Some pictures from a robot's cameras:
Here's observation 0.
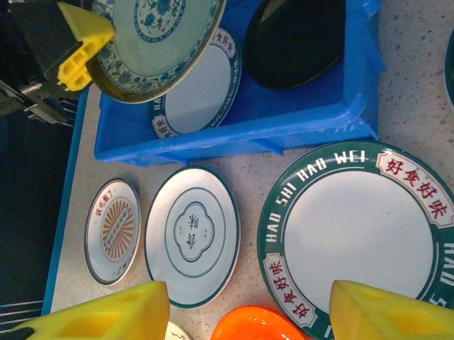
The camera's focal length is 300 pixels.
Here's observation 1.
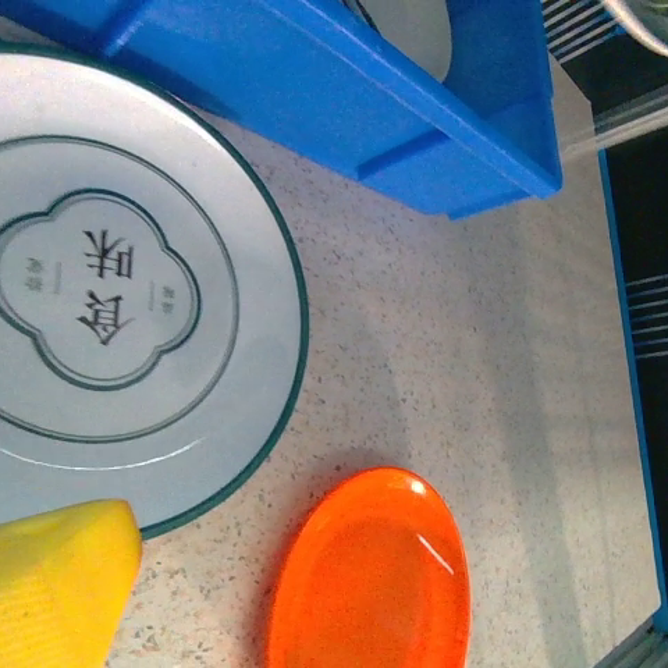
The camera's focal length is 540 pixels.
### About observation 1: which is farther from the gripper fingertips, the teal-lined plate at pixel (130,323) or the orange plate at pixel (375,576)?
orange plate

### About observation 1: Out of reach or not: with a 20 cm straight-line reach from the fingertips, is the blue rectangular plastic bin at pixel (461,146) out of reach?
yes

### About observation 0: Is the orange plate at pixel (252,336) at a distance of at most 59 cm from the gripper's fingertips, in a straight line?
yes

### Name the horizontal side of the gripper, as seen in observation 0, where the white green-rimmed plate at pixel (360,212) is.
right

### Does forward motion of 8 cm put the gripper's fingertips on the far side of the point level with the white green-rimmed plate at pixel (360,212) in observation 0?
no

